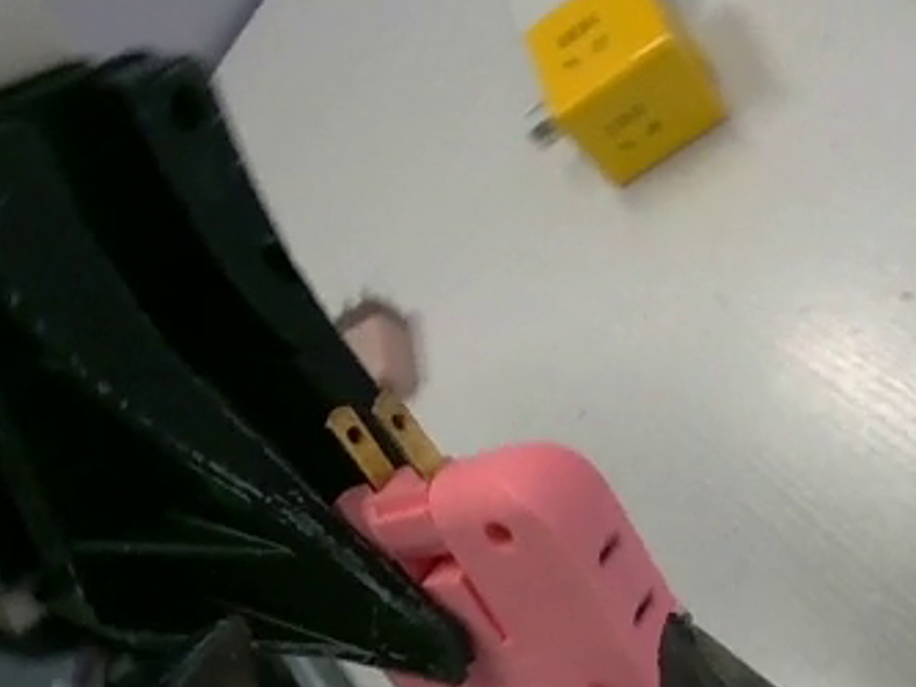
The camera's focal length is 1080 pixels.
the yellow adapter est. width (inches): 2.5
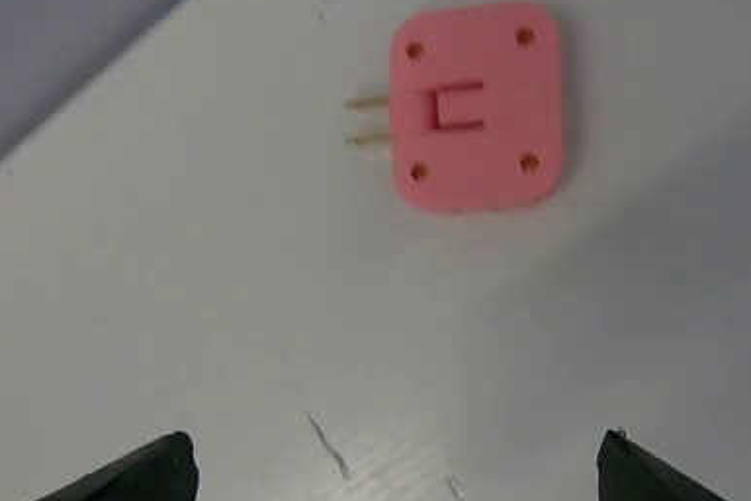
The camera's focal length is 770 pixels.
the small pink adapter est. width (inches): 2.2
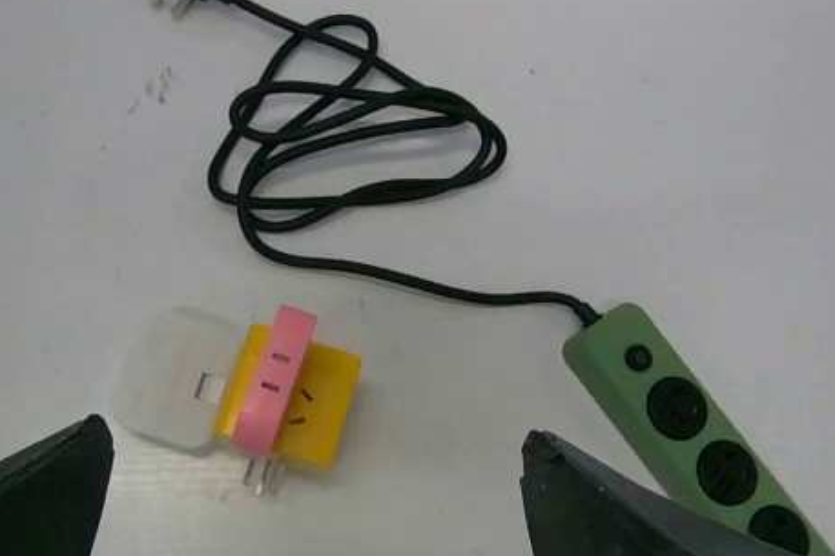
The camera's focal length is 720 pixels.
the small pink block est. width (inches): 0.7
